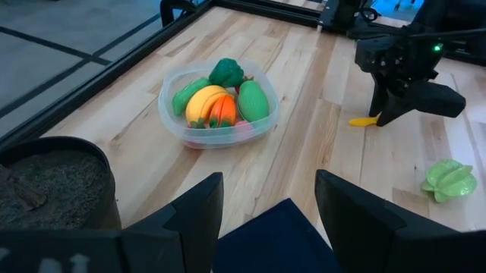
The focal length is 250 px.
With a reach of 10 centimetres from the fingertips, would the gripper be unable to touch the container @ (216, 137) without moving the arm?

Yes

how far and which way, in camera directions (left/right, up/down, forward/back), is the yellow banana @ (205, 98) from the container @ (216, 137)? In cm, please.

left 2, up 6, forward 5

